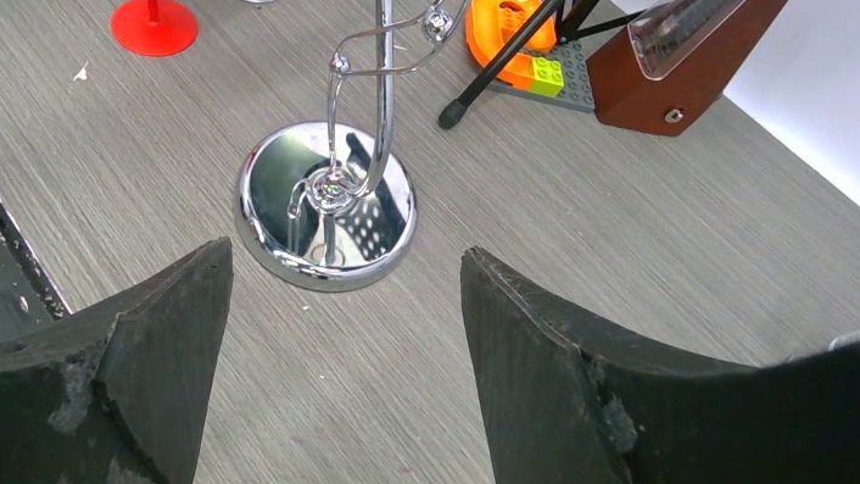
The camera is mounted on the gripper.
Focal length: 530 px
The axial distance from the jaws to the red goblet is 34.1 centimetres.
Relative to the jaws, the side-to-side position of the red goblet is 17.8 centimetres to the left.
